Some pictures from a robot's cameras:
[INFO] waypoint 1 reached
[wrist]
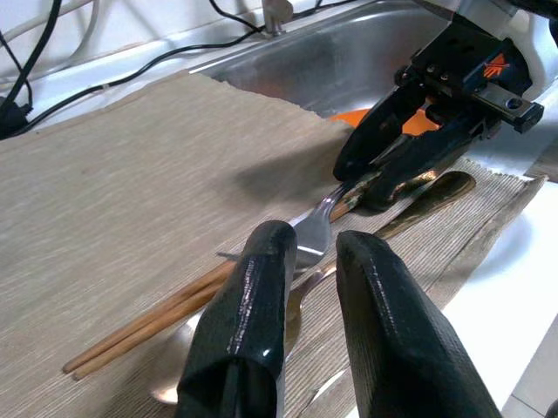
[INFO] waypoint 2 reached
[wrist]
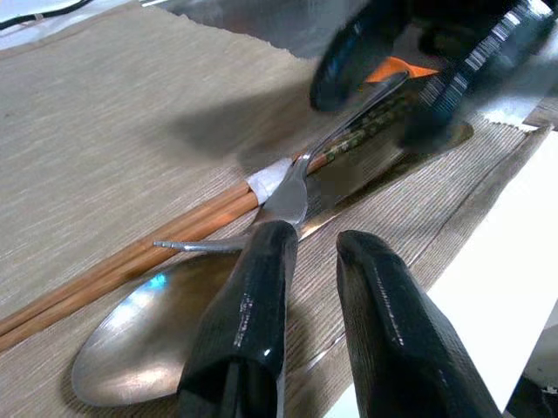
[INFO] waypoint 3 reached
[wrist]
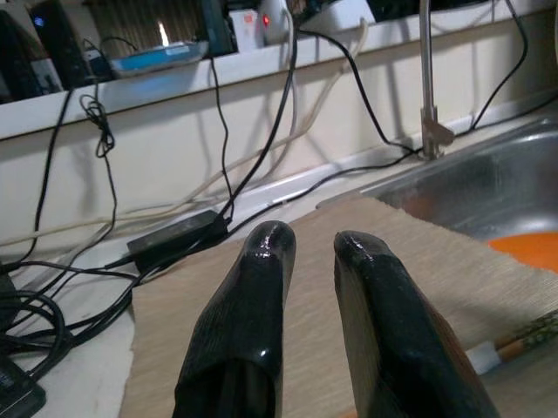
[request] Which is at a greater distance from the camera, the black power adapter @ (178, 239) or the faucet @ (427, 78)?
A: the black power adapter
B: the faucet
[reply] B
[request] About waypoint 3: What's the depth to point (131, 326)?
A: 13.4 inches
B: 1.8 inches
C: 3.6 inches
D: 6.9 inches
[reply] A
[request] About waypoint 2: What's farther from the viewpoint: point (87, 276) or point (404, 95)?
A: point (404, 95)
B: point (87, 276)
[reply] A
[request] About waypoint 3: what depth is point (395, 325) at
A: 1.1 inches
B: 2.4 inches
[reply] B
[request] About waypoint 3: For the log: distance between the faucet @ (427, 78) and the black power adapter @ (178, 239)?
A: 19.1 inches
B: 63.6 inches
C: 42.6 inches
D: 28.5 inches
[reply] A
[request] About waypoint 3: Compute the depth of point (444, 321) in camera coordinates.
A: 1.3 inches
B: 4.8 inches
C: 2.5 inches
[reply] C
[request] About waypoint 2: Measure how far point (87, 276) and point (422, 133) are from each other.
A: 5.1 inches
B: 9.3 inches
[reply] A
